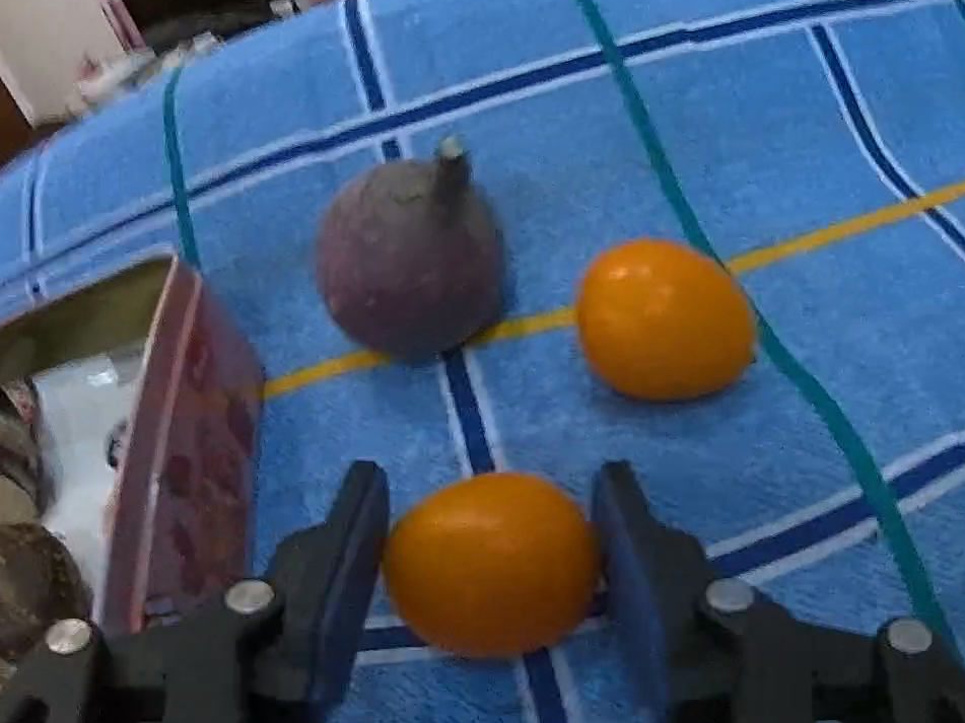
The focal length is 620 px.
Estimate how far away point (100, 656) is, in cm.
6.3
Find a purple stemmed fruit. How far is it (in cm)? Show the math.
Location: (409, 262)
Opposite edges: (372, 166), (448, 352)
Size in pixels = √((448 − 372)² + (352 − 166)²) = 201 px
Real size ≈ 5.1 cm
Depth = focal length × real size ÷ size in pixels = 620 × 5.1 ÷ 201 = 15.7 cm
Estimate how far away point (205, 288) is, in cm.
16.1
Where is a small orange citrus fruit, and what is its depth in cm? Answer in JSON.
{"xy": [492, 564], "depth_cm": 9.5}
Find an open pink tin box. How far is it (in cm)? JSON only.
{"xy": [190, 429], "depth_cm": 13.5}
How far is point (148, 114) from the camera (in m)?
0.21
